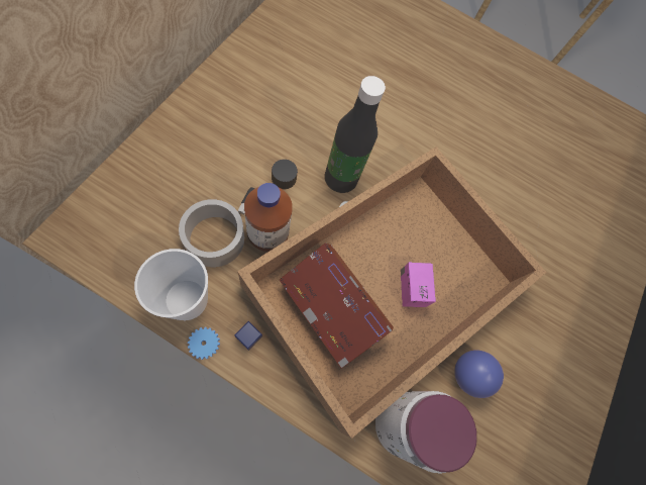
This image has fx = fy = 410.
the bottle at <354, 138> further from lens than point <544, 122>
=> No
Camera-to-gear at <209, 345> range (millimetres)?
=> 595mm
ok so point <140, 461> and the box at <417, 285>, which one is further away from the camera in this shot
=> Point <140, 461>
